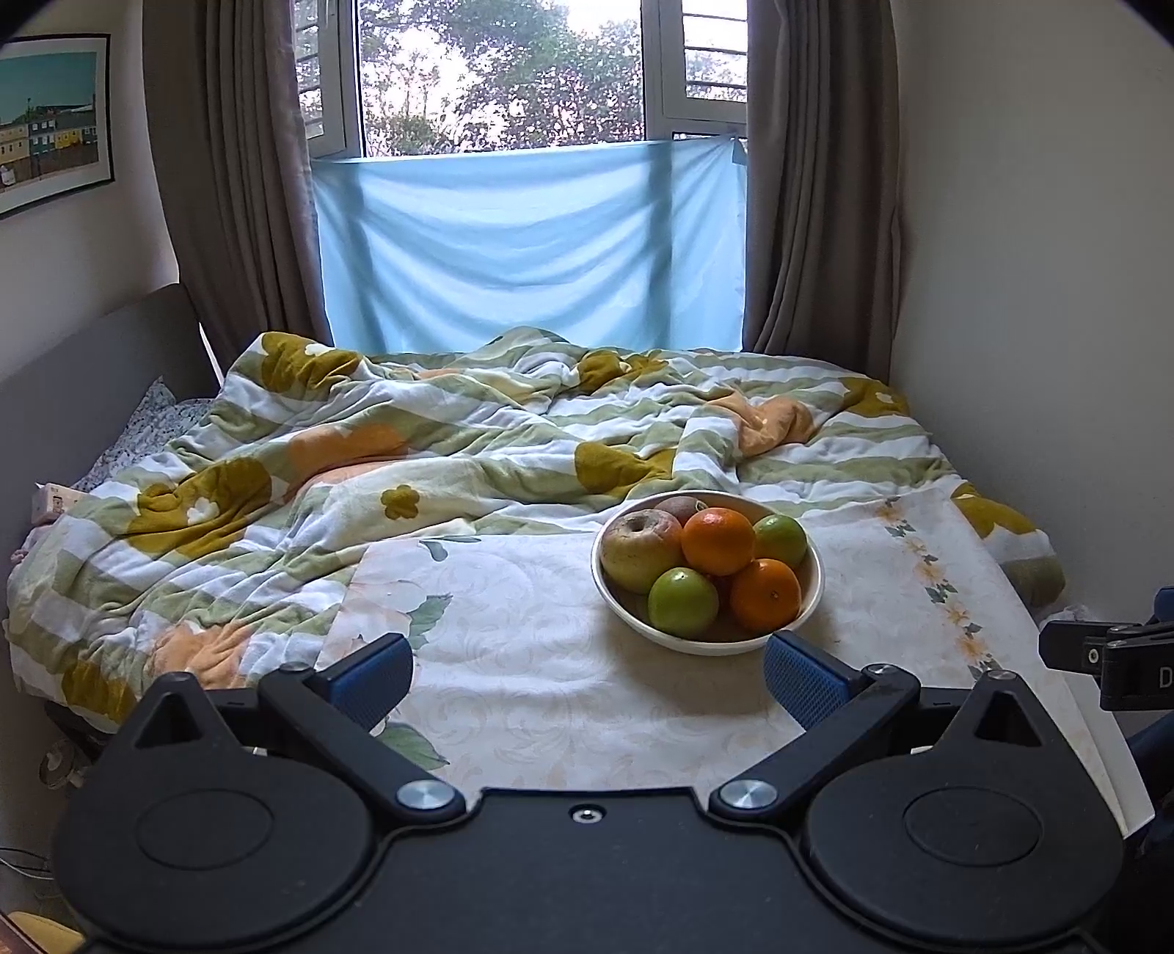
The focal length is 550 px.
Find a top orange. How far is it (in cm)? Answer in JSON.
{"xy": [715, 538], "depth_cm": 40.0}
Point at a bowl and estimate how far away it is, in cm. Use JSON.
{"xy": [727, 637], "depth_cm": 40.3}
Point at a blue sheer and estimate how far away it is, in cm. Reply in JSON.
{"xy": [621, 243], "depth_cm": 145.9}
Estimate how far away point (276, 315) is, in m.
1.33
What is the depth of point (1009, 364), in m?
0.85
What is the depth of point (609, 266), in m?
1.50
